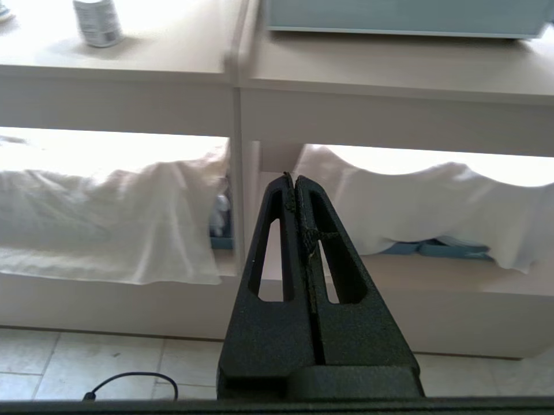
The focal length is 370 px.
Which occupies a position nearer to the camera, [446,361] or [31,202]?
[31,202]

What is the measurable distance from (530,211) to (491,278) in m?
0.200

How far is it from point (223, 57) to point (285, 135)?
0.136m

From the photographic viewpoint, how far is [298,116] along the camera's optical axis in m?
0.498

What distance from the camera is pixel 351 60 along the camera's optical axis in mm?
494

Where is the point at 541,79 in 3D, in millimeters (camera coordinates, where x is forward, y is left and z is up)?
(489, -334, 162)

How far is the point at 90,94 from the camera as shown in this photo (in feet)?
1.580

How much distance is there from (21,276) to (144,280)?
12.23 inches

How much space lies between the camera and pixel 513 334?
3.344 feet

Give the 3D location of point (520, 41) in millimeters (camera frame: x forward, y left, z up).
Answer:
(555, -350, 240)

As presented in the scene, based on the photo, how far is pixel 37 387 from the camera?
103.7 cm

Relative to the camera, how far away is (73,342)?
1.111m

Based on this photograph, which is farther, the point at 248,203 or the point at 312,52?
the point at 248,203

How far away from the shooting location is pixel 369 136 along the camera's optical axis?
0.520m

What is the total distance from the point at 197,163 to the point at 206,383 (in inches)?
26.11

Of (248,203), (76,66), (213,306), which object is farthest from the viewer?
(213,306)

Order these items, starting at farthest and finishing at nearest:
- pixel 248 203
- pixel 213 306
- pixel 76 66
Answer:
1. pixel 213 306
2. pixel 248 203
3. pixel 76 66

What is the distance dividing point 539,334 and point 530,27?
0.841 meters

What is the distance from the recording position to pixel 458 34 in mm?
523

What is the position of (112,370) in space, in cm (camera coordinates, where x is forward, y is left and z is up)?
(107.4, 47.8, -47.4)

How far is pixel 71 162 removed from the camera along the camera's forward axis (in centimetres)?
79.0

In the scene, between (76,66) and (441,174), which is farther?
(441,174)

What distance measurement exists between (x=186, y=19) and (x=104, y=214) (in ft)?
1.468
